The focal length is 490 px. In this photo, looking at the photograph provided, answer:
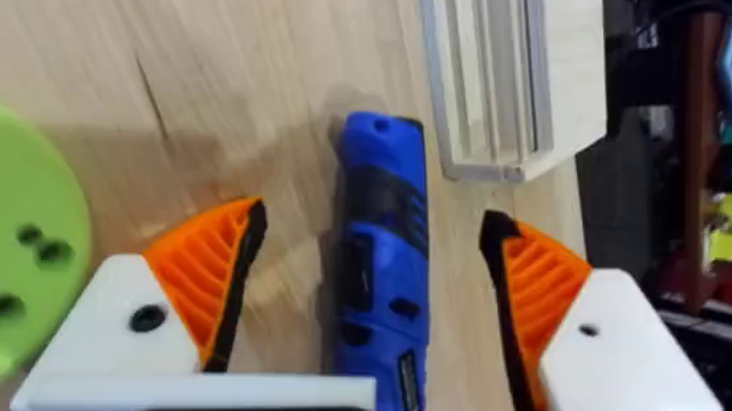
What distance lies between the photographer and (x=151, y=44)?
17.3 centimetres

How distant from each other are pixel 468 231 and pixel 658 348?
18.1 cm

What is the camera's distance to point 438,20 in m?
0.261

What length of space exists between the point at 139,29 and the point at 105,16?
0.037 ft

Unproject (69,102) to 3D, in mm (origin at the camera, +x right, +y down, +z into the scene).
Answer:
(-97, -34, 158)

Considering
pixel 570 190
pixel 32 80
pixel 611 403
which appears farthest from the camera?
pixel 570 190

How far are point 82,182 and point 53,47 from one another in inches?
1.74

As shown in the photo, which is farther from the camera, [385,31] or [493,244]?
[385,31]

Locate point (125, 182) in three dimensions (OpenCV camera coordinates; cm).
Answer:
(-8.6, -0.8, 17.3)

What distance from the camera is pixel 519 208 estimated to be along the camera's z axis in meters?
0.357

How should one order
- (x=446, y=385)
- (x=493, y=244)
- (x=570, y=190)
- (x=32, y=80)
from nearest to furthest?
1. (x=32, y=80)
2. (x=493, y=244)
3. (x=446, y=385)
4. (x=570, y=190)

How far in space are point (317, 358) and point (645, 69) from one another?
1175 millimetres

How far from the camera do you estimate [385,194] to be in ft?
0.719

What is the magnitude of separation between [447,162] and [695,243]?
41.63 inches

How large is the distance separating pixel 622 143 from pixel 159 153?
288.5 cm

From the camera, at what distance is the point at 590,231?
246.0 cm

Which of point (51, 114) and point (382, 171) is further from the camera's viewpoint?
point (382, 171)

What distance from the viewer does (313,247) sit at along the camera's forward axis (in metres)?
0.233

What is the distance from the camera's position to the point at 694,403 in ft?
0.408

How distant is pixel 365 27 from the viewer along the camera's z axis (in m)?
0.240

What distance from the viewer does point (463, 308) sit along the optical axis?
12.65 inches

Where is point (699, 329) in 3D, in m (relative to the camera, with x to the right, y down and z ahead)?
(1.461, 0.544, 2.137)

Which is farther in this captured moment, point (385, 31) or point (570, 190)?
point (570, 190)
